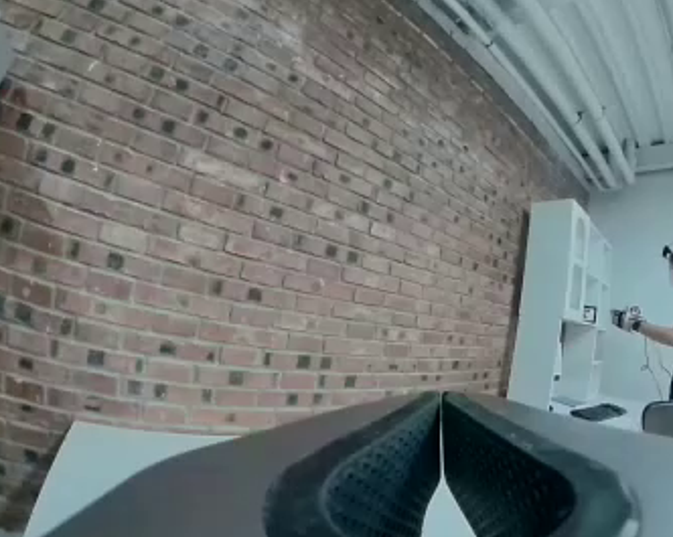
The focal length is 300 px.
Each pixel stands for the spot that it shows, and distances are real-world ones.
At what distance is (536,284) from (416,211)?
804 mm

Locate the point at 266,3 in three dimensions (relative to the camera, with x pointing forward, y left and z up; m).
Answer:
(0.811, 0.279, 0.821)

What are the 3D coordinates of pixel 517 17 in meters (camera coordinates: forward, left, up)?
(1.049, -0.809, 1.271)

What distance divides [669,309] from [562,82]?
6.242 ft

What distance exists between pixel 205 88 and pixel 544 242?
159.6 cm

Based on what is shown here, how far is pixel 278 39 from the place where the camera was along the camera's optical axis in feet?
2.773

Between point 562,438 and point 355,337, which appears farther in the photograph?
point 355,337

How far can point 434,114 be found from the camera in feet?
3.807

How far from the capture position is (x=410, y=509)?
0.284ft

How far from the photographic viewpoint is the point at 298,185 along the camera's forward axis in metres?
0.916

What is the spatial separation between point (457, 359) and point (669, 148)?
2.629m

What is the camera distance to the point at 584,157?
173.6 cm

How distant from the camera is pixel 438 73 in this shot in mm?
1170

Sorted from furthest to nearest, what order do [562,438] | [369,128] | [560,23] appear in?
[560,23] > [369,128] > [562,438]

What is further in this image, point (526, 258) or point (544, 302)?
point (526, 258)

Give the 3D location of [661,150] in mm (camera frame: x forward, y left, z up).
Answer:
(1515, -2670, 1007)

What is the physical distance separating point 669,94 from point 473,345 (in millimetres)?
2308

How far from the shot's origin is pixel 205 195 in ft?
2.629

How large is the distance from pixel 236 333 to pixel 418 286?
661 mm

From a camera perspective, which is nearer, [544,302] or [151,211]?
[151,211]

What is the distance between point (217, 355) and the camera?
0.828 meters

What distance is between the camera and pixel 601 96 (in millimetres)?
1459

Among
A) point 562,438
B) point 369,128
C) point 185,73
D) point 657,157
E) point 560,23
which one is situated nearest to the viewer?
point 562,438
